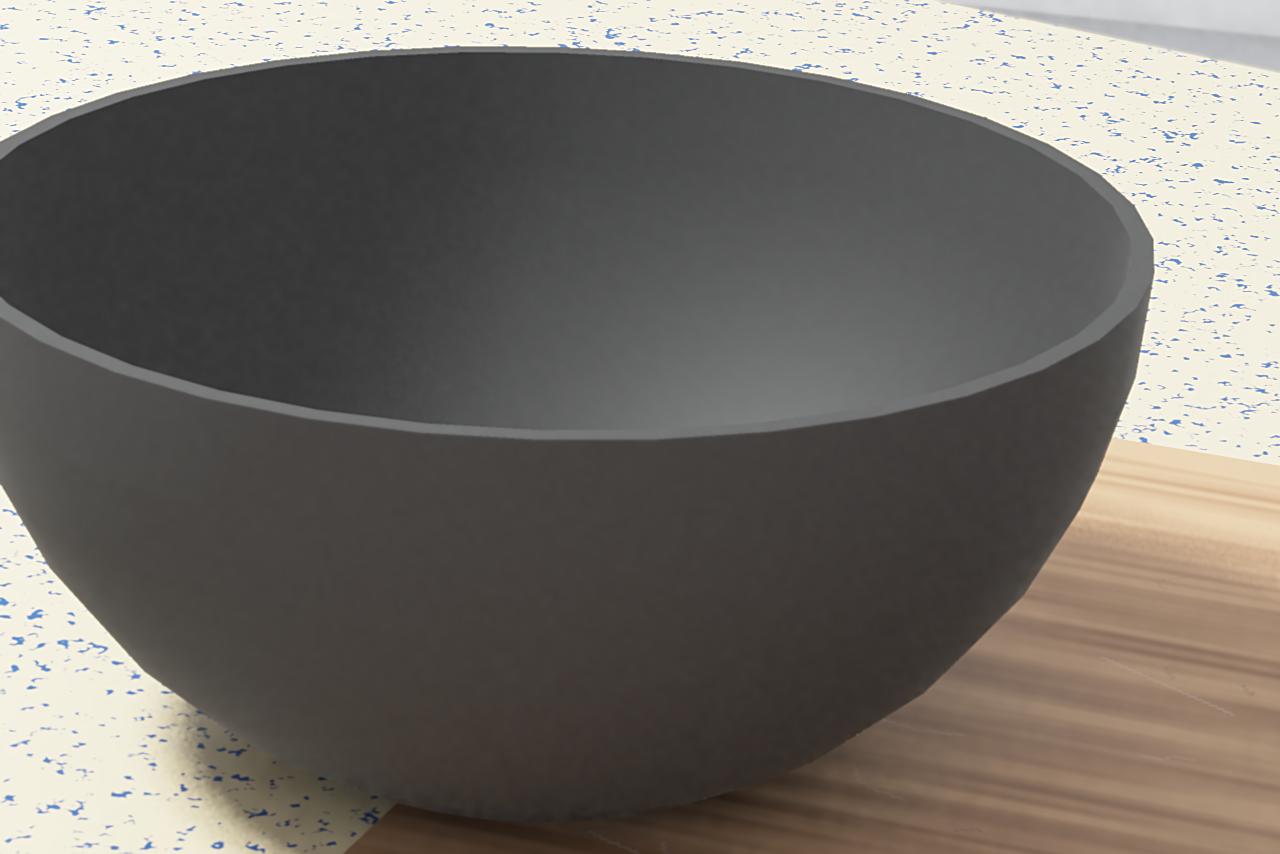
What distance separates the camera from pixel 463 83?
2.397 ft

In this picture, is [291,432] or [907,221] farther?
[907,221]

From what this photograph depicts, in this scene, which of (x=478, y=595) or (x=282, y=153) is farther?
(x=282, y=153)

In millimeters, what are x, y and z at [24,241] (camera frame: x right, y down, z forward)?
(-82, -25, 686)

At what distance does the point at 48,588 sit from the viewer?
720 millimetres

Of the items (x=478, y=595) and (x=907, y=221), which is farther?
(x=907, y=221)

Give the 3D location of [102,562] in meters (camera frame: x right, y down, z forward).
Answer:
(-0.065, 0.016, 0.624)

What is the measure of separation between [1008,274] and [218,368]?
0.363 feet

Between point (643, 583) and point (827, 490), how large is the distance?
0.02 metres

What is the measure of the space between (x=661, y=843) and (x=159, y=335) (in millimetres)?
113

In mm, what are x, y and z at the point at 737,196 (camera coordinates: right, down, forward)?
(14, -33, 730)

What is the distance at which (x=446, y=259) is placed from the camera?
2.407 feet

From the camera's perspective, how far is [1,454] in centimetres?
63.7

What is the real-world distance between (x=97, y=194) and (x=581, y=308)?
0.246ft

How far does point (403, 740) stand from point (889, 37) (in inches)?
15.34

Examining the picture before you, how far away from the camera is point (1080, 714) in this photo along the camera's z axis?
691 mm

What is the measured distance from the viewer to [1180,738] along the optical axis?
68.4 cm

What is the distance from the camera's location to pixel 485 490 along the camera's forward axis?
59.1 centimetres

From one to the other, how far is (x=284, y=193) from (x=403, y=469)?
0.14 meters

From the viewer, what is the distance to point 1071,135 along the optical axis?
0.93 m

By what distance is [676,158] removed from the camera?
0.73 meters
